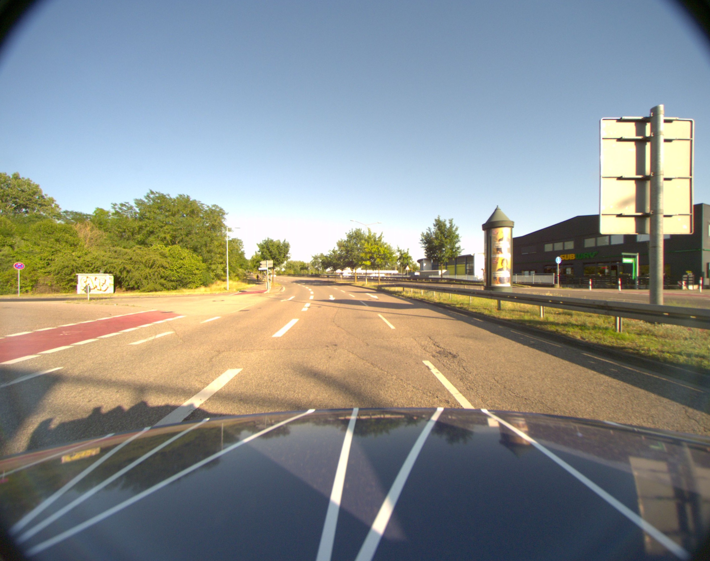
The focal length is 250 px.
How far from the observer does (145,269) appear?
27643mm

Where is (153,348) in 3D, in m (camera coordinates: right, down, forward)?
(-5.14, 1.66, 6.31)

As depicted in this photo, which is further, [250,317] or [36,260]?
[36,260]

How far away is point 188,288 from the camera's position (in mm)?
31133

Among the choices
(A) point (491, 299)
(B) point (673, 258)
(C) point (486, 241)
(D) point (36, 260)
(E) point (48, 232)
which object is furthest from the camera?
(E) point (48, 232)

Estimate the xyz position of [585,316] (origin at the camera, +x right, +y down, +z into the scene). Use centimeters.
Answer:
(503, 73, 547)

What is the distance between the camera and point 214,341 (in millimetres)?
6936

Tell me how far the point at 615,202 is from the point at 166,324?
1493cm

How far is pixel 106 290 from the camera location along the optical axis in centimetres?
2589

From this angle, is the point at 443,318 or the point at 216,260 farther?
the point at 216,260

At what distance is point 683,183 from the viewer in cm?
653

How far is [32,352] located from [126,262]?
2613cm

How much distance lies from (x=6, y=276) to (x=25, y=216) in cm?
3869

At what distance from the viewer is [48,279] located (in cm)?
2477

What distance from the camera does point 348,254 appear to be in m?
47.9

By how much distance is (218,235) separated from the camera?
143 ft

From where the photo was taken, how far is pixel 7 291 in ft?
78.8

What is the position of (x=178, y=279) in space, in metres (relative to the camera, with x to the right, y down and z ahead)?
(-21.30, -0.46, 29.81)

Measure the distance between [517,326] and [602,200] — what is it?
12.7ft

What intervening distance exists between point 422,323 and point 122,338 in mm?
9422

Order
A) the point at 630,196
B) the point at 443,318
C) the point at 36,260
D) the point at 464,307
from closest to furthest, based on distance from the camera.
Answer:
the point at 630,196 < the point at 443,318 < the point at 464,307 < the point at 36,260

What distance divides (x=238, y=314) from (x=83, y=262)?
2676 cm
